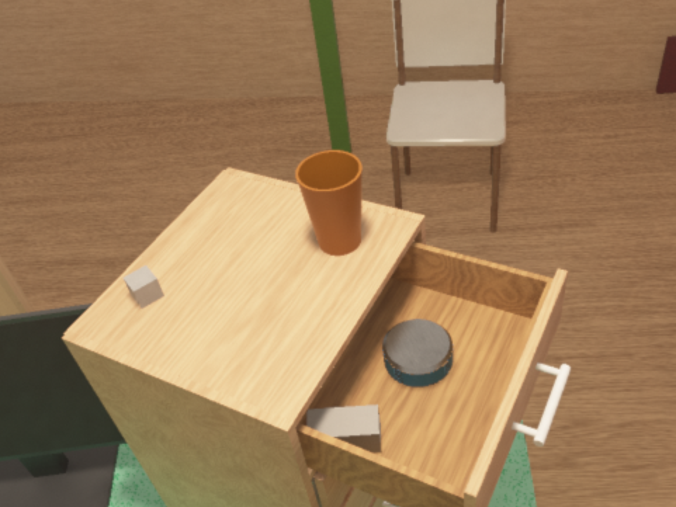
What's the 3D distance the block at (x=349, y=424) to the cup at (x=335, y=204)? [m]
0.25
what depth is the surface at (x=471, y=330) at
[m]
0.89
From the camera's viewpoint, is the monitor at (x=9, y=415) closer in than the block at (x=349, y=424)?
No.
